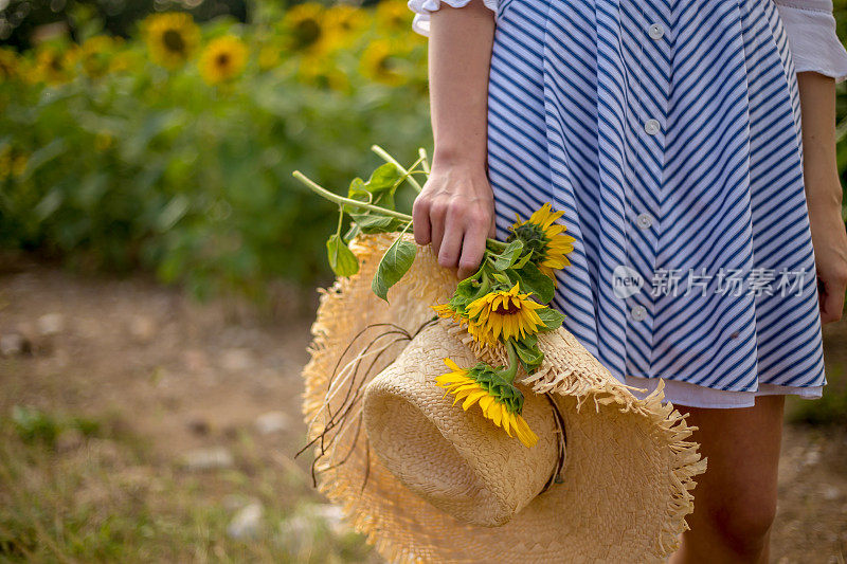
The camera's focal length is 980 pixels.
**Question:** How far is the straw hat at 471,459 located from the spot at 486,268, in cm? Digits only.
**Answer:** 16.1

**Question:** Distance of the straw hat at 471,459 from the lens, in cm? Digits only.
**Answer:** 80.1

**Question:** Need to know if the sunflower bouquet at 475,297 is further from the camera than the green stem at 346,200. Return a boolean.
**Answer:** False

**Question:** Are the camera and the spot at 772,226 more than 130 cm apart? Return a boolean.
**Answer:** False

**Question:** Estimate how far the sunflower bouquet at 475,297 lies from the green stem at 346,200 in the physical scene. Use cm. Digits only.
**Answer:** 19.8

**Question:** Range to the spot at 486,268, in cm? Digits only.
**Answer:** 83.1

